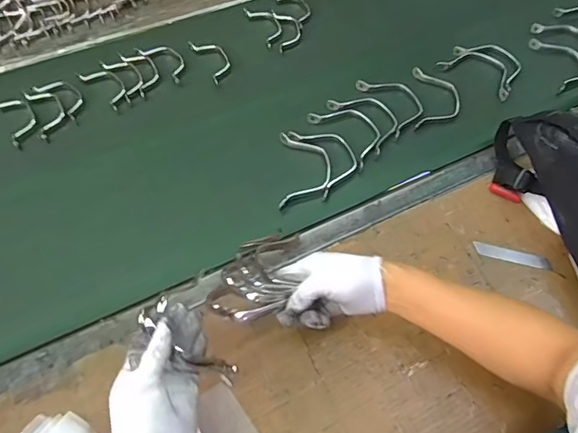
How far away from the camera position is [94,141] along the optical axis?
75.1cm

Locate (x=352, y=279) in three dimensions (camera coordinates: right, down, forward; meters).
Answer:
(0.068, 0.066, 0.486)

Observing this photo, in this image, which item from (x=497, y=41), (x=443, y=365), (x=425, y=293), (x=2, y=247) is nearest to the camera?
(x=425, y=293)

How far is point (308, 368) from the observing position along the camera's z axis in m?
0.550

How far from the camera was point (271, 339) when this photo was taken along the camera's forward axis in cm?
57.3

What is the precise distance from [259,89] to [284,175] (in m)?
0.161

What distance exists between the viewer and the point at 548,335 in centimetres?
42.7

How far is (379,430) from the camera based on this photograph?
0.514m

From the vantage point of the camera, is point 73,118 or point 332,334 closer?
point 332,334

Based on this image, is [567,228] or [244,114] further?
[244,114]

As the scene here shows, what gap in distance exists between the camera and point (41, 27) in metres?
0.875

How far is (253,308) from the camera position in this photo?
519 mm

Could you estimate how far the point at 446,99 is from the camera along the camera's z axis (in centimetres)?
71.9

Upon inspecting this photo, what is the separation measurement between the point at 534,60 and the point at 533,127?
233mm

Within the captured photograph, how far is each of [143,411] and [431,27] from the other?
2.408ft

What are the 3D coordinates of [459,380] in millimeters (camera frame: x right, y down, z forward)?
(200, 191, 523)

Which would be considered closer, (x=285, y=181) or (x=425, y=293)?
(x=425, y=293)

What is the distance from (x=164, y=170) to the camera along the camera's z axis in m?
0.745

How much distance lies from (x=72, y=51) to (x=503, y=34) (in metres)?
0.755

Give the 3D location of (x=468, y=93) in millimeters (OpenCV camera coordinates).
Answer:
(295, -202, 719)

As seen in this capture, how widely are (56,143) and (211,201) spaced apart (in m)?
0.235

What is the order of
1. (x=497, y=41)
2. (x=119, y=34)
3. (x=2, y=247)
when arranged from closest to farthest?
(x=2, y=247) → (x=497, y=41) → (x=119, y=34)

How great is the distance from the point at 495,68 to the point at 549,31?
0.502 feet
